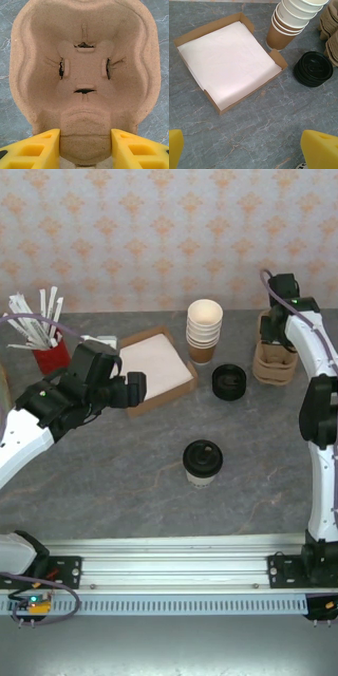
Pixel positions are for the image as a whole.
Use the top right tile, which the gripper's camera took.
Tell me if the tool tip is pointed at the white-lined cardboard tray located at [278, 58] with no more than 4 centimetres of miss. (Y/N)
N.
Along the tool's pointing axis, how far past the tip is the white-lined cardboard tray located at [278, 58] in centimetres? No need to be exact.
Along where the gripper points, the separation between its tips and the white-lined cardboard tray located at [278, 58] is 30 centimetres.
